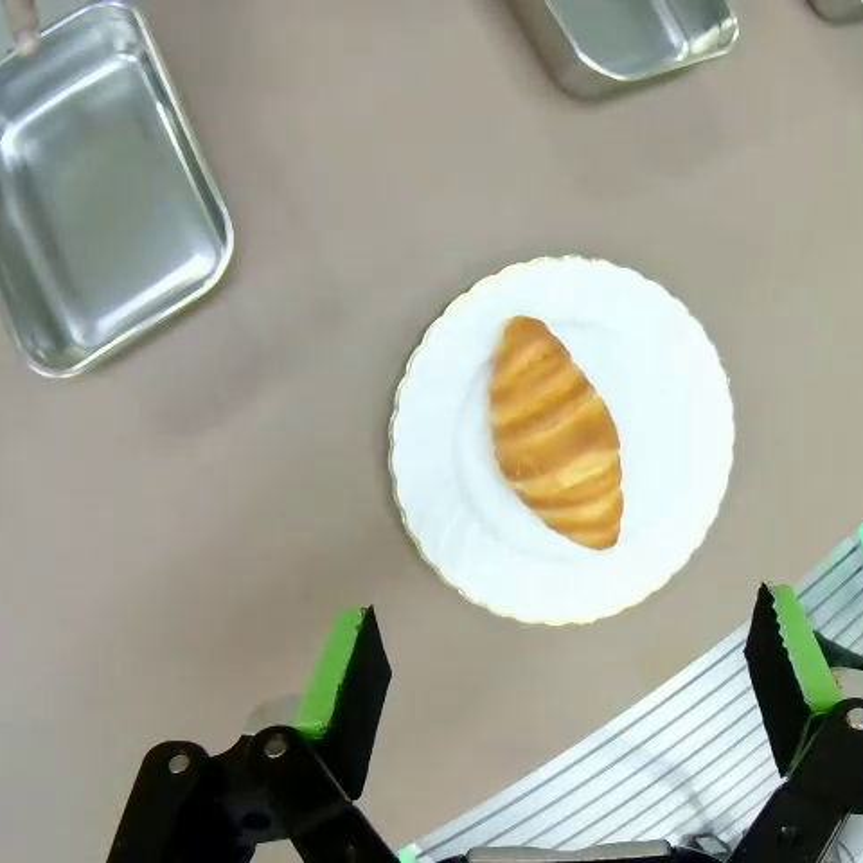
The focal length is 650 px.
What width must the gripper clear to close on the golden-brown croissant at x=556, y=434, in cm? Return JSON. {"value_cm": 7.1}
